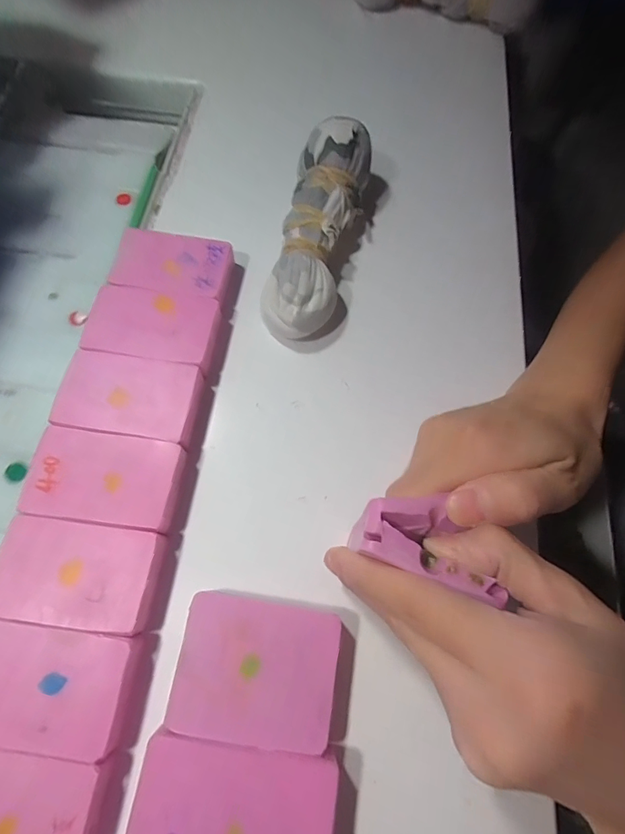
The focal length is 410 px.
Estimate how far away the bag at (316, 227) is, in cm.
26.3
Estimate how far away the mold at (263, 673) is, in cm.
18.8
